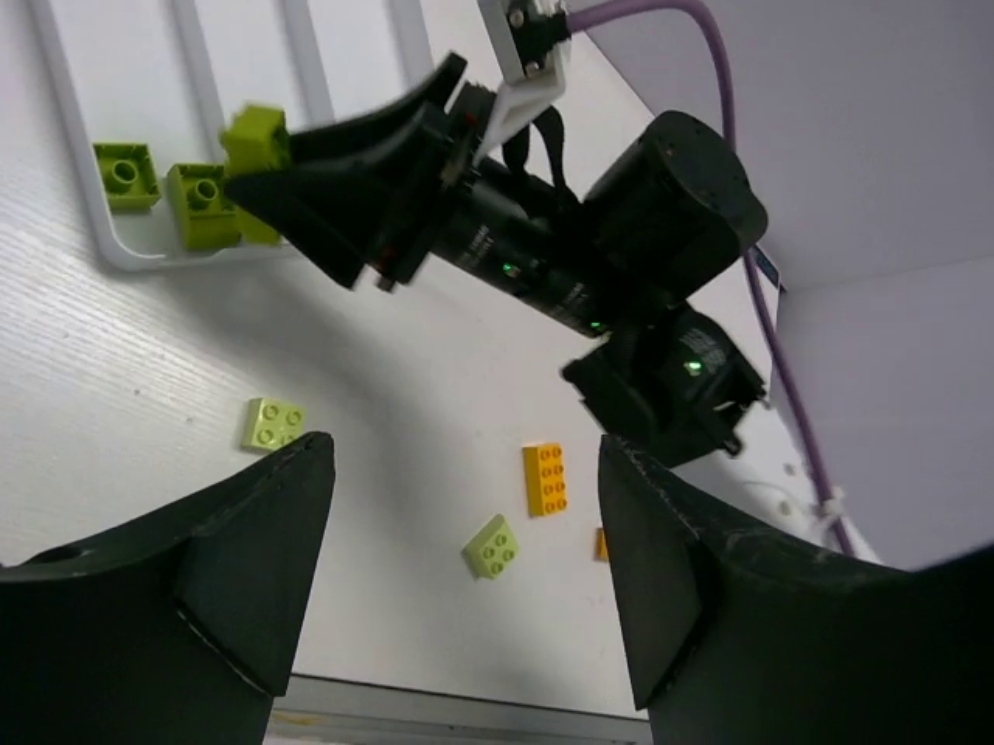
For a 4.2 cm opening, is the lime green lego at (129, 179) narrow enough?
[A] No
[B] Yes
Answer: [B]
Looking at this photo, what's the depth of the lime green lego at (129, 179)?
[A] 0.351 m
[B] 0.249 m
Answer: [A]
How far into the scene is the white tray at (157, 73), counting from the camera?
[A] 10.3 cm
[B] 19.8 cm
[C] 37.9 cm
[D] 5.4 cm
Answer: [C]
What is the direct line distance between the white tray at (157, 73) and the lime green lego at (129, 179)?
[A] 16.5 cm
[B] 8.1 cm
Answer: [B]
